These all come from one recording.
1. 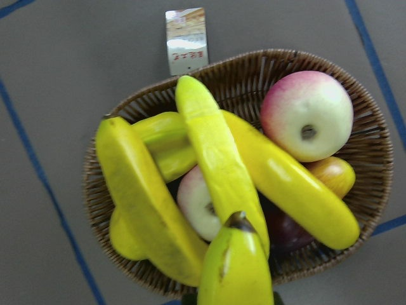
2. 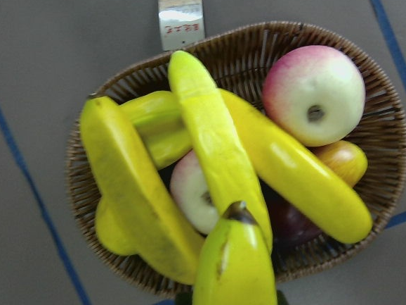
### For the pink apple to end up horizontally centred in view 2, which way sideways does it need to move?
Left

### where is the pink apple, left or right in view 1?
Right

